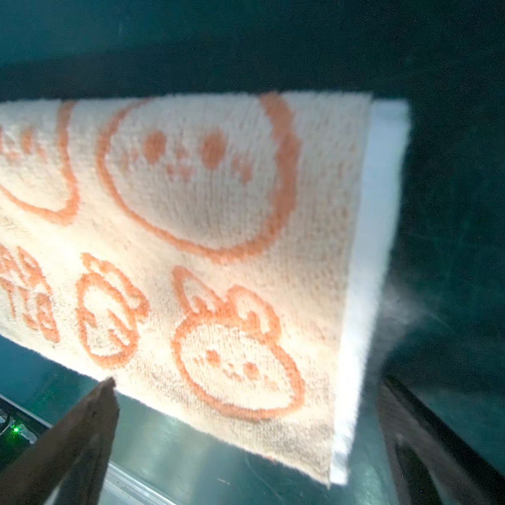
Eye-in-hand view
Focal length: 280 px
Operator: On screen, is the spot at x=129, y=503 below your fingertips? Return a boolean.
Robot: true
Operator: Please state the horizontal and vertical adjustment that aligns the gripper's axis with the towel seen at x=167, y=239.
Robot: 0.8 inches to the left; 2.0 inches up
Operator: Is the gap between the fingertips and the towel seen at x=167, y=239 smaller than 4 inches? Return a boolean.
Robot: true
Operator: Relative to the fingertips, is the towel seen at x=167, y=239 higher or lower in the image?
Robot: higher
